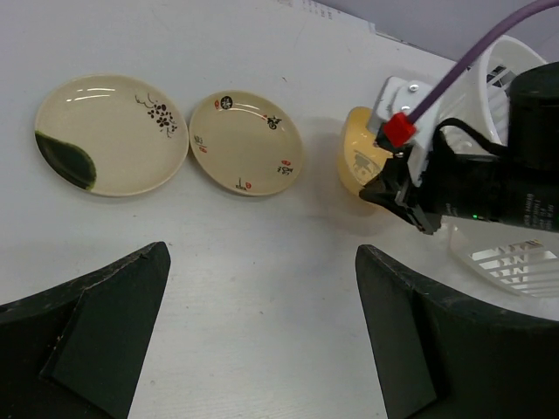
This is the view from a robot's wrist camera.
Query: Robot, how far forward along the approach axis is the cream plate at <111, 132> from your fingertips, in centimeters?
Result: Looks like 22.5 cm.
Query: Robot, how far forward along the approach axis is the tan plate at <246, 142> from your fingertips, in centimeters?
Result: Looks like 26.9 cm.
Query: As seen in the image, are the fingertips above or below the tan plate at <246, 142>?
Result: The fingertips appear below the tan plate at <246, 142> in the image.
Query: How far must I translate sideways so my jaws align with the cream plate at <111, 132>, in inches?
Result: Close to 6.9 in left.
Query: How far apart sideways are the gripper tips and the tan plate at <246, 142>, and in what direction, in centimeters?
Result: From here, 3.0 cm left.
